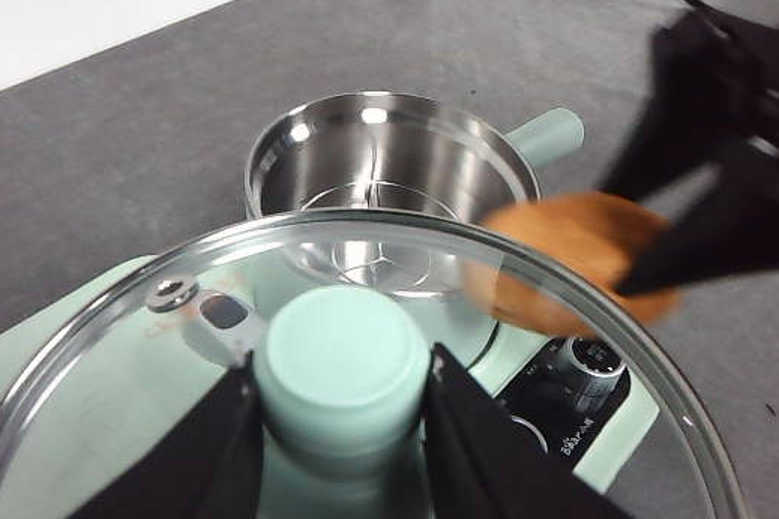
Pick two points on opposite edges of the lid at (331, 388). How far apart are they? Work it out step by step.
True size ~ 14.7 cm
Opposite edges: (12, 388), (688, 388)
Size in the image = 688 - 12 = 676 px
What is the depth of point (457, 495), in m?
0.096
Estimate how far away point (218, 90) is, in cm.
63.9
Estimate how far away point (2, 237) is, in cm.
49.3
